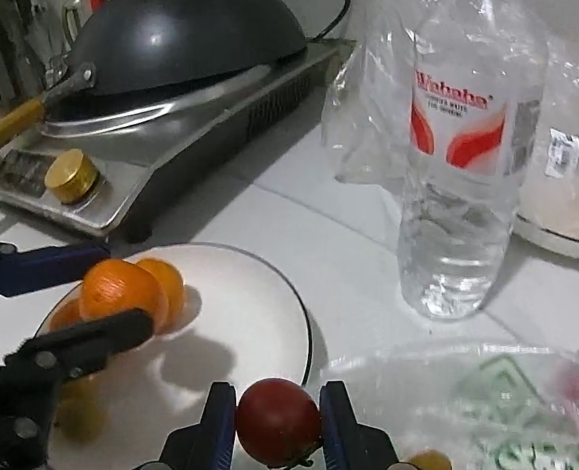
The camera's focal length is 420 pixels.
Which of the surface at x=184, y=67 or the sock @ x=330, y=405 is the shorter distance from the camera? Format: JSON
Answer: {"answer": null}
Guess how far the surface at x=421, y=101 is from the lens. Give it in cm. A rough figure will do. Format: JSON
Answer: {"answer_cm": 19}
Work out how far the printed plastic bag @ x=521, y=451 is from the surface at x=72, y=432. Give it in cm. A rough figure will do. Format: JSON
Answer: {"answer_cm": 24}
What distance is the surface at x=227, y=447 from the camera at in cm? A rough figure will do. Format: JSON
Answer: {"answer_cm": 9}
